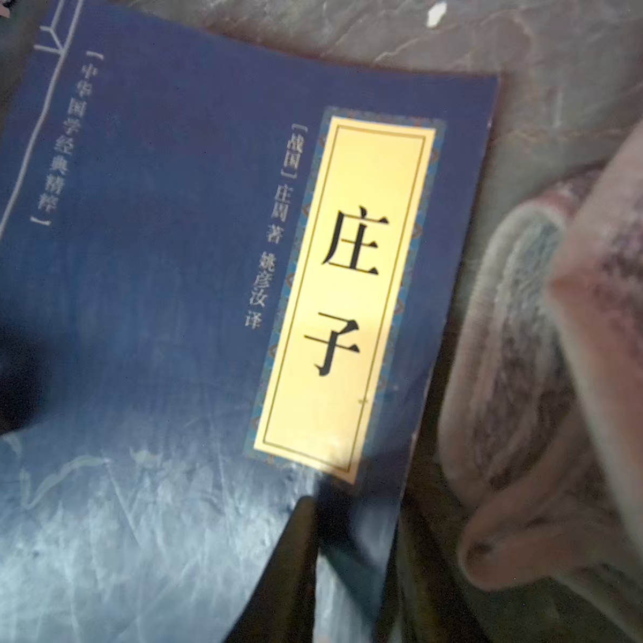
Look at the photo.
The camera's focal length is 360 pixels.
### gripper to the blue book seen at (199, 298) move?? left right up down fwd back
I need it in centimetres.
Left by 4.8 cm, up by 4.4 cm, forward by 3.7 cm.

